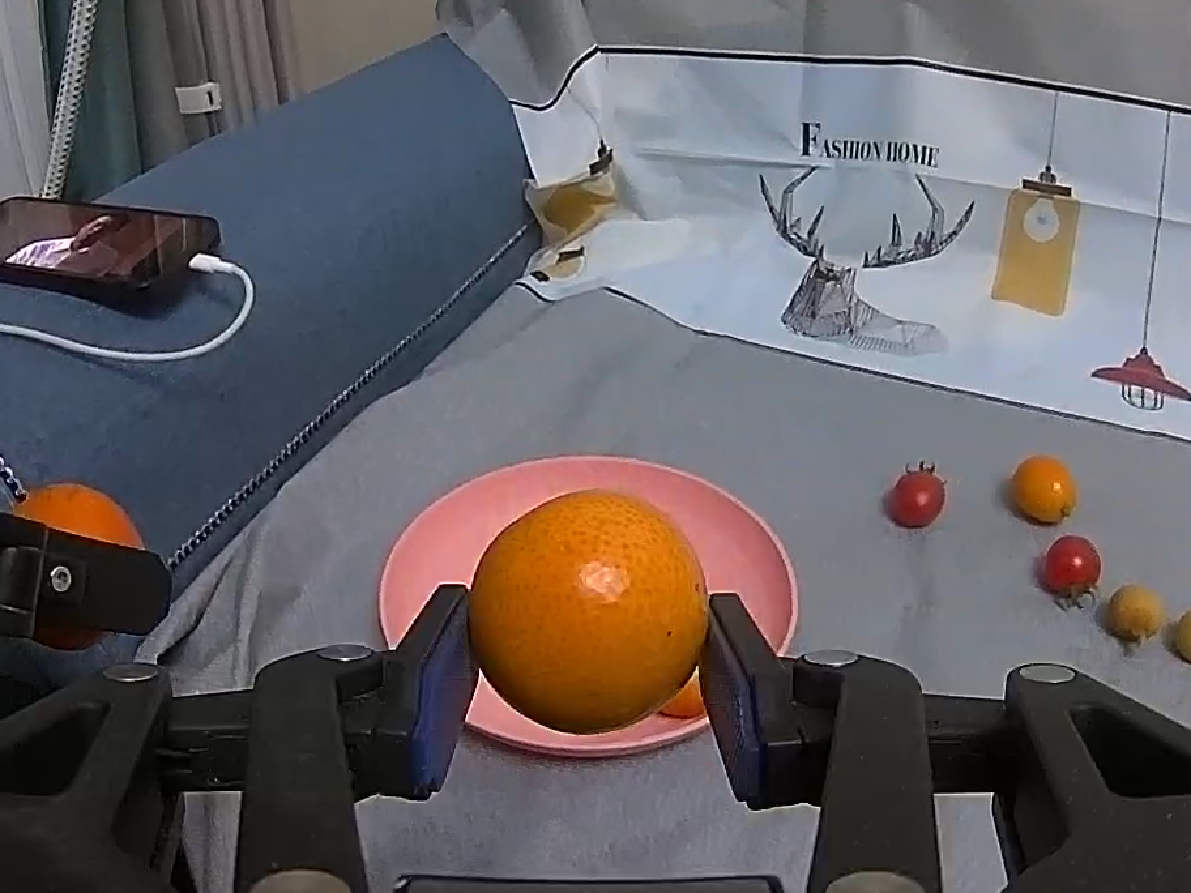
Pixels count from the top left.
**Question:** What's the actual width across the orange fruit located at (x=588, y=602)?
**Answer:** The breadth of the orange fruit located at (x=588, y=602) is about 32 mm.

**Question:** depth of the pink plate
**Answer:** Along the camera's viewing axis, the pink plate is 498 mm out.

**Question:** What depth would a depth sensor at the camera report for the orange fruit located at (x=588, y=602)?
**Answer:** The orange fruit located at (x=588, y=602) lies at roughly 124 mm from the camera.

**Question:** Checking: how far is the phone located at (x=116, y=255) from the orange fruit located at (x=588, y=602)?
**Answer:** As the crow flies, the phone located at (x=116, y=255) to the orange fruit located at (x=588, y=602) is 423 mm.

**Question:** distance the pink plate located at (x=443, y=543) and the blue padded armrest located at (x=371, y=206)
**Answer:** The distance of the pink plate located at (x=443, y=543) from the blue padded armrest located at (x=371, y=206) is about 240 mm.

